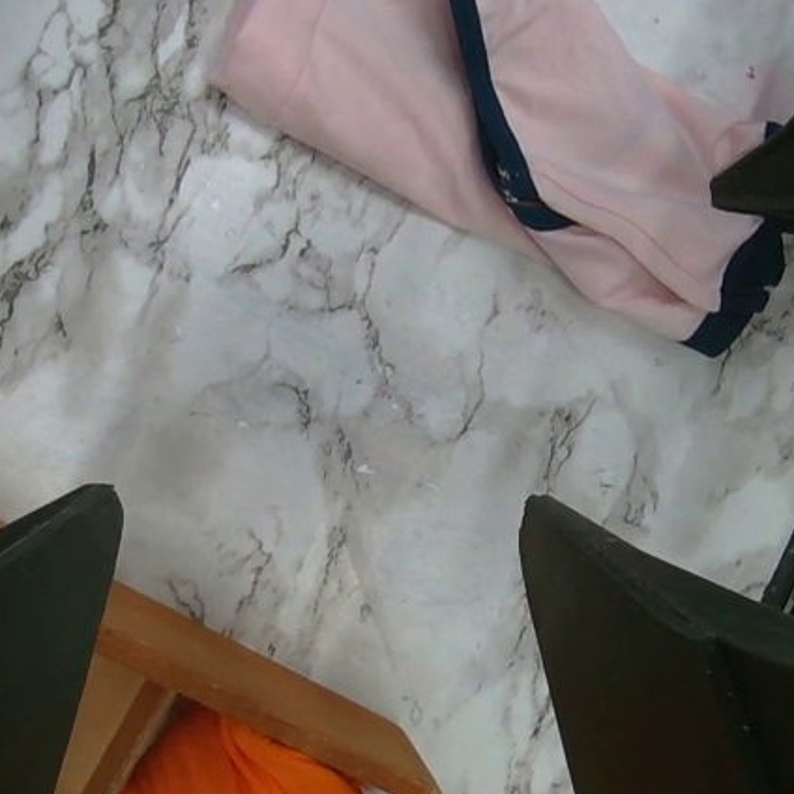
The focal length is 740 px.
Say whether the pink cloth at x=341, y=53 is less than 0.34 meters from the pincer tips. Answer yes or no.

Yes

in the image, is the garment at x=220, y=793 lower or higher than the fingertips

Lower

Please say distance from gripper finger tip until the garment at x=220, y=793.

11.6 centimeters

